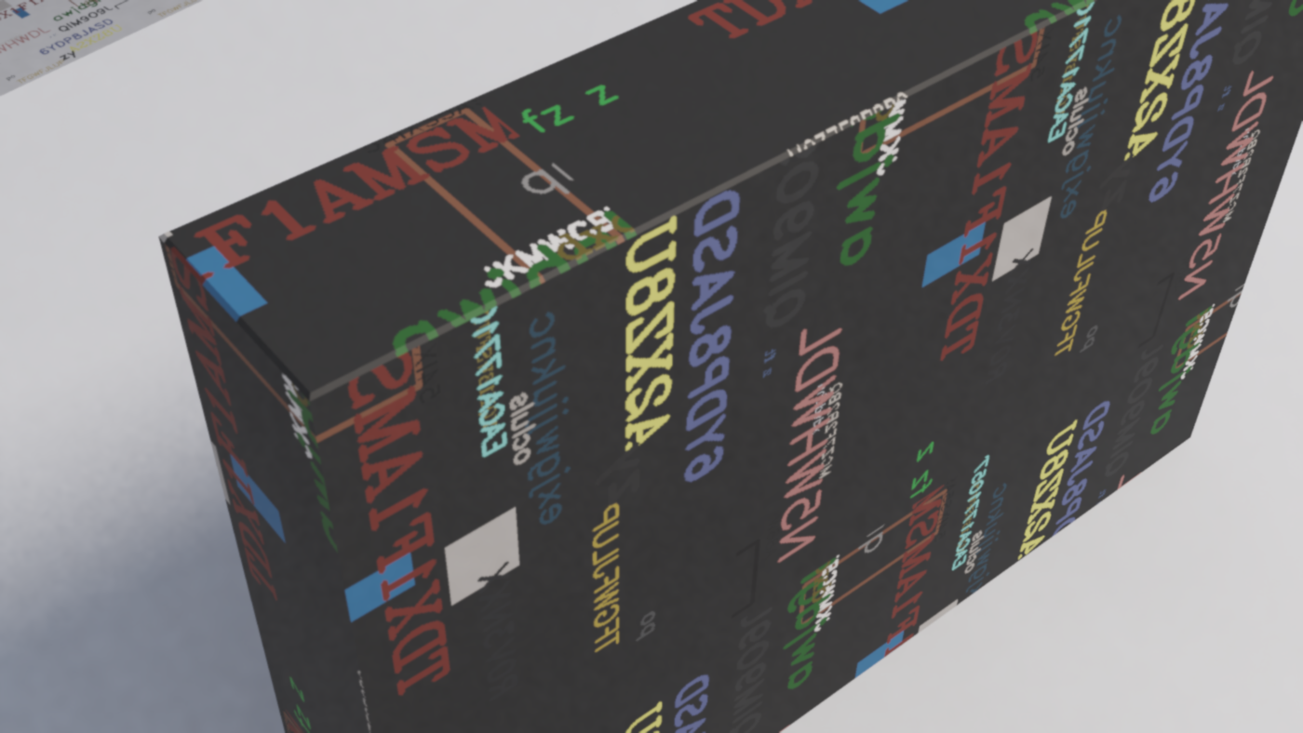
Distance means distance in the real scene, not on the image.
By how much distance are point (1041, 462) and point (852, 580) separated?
71mm

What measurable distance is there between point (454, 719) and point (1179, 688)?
22.0cm

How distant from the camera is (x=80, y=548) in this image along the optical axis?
0.480 meters

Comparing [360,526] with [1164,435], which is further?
[1164,435]

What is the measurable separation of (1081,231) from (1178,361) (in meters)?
0.105

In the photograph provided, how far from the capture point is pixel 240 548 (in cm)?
33.0

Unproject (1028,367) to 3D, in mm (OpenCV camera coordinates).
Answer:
(93, 0, 408)

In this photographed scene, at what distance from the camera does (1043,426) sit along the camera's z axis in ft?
1.428

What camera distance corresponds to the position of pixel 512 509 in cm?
29.9

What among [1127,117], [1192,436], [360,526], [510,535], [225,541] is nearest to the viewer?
[360,526]

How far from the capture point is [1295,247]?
22.91 inches

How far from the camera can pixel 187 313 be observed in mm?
282

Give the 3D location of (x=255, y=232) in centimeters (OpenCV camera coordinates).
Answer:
(-6.5, -2.2, 27.5)

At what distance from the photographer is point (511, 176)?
28.6 centimetres

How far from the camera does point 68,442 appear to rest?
0.509 metres

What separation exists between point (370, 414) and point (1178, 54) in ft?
0.675

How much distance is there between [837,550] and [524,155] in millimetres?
149

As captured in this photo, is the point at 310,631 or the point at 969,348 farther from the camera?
the point at 969,348

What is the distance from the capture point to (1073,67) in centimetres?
33.9

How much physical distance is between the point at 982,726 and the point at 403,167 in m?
0.240

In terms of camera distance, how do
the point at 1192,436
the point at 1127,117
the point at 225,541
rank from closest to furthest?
the point at 1127,117
the point at 225,541
the point at 1192,436

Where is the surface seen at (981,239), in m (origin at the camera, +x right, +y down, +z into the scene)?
(0.070, -0.027, 0.355)

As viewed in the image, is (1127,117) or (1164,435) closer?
(1127,117)
